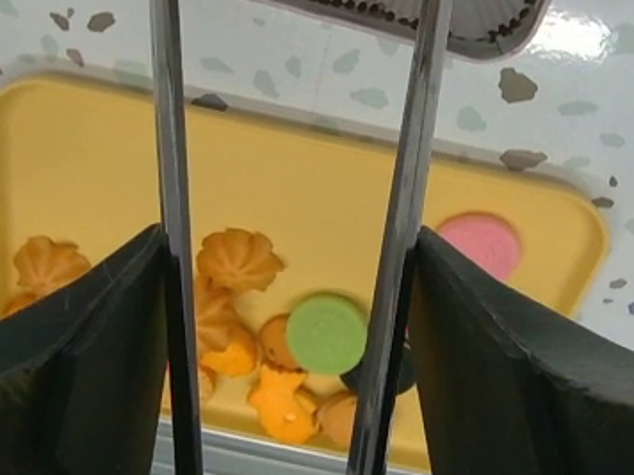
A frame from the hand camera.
Operator: To slide the yellow plastic tray near (70, 144) to the nearest side edge of the photo, which way should it move, left or right?
Robot: left
Operator: If this photo were printed across a two-page spread, which page would the yellow plastic tray near (70, 144) be on, left or right?
Robot: left
